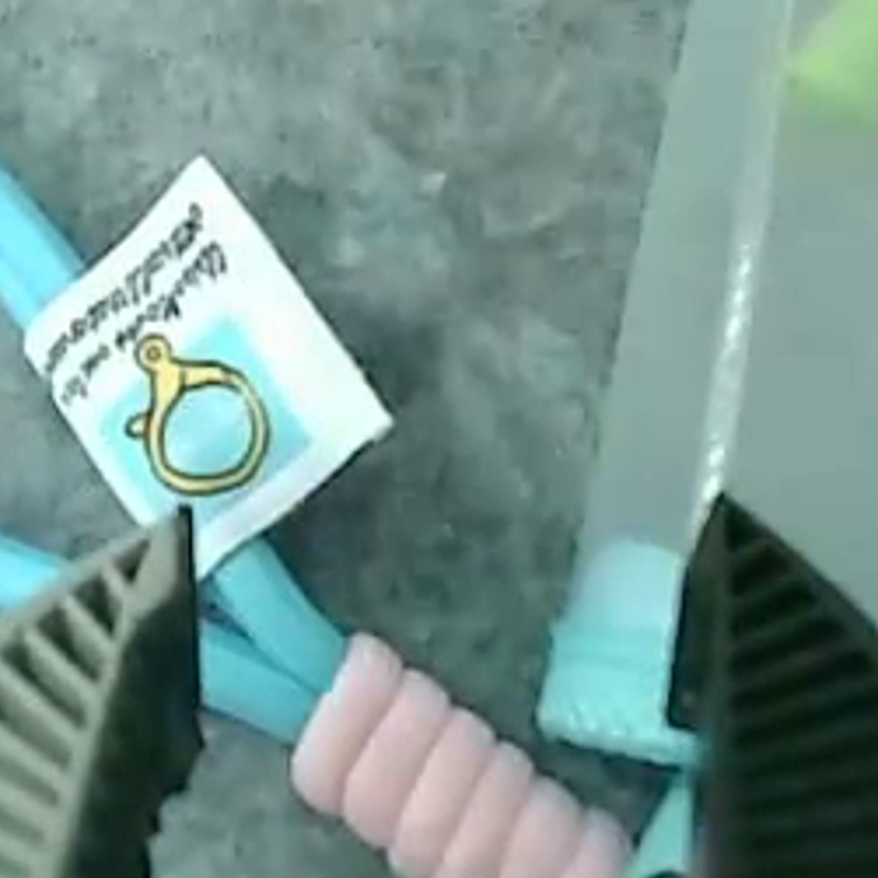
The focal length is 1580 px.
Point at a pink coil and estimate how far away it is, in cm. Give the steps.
Position in the image: (397, 760)
Endpoints: (402, 877), (507, 741)
Span in the image = sqrt((507 - 402)^2 + (877 - 741)^2) = 172 px
Real span ≈ 1.5 cm
Depth = focal length * real span / span in the image = 1580 * 1.5 / 172 = 13.8 cm
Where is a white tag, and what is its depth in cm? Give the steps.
Position in the image: (194, 365)
Endpoints: (109, 253), (292, 505)
Span in the image = sqrt((292 - 109)^2 + (505 - 253)^2) = 311 px
Real span ≈ 3.2 cm
Depth = focal length * real span / span in the image = 1580 * 3.2 / 311 = 16.3 cm
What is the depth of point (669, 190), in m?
0.163
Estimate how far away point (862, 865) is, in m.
0.092
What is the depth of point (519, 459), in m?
0.158
